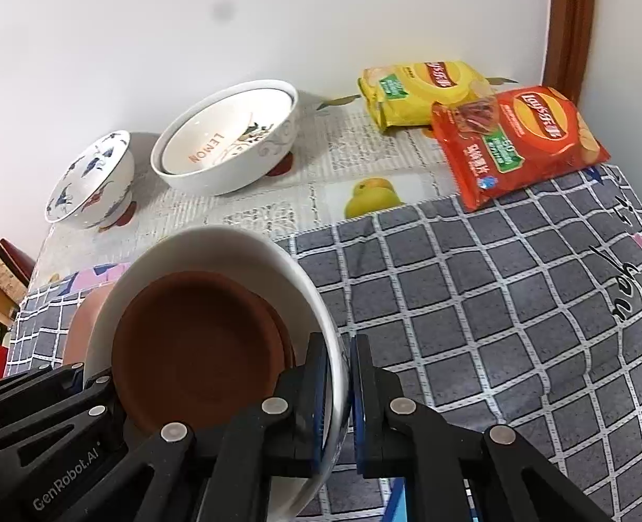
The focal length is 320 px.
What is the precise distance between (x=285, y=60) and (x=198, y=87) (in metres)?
0.136

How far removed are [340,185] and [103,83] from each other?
1.353 feet

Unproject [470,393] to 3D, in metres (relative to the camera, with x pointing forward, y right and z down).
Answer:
(0.198, 0.104, 0.094)

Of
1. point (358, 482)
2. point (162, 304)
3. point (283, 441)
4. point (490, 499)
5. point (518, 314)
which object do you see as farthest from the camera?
point (518, 314)

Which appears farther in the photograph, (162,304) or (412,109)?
(412,109)

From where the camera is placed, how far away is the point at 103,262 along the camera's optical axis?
1.218 ft

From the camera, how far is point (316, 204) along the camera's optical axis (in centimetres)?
32.2

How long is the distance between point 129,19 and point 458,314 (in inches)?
21.02

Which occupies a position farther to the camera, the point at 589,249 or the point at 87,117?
the point at 87,117

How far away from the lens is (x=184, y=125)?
40.0 cm

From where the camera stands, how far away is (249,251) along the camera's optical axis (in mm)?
124

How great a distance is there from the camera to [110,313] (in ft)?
0.414

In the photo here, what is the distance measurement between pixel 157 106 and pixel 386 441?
0.525 metres

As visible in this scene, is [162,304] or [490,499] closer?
[490,499]

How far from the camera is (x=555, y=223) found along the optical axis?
0.822ft

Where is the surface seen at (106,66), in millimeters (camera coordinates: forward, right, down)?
(340, -327, -289)

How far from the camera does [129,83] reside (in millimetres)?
375

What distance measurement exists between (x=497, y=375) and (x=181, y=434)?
8.33 inches

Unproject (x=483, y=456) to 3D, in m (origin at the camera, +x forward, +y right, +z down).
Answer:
(0.061, 0.039, 0.048)

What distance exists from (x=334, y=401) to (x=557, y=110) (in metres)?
0.353

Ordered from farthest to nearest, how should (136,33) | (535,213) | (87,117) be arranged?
(87,117)
(136,33)
(535,213)

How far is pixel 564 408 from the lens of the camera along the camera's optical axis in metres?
0.168

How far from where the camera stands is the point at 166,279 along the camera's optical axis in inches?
4.69
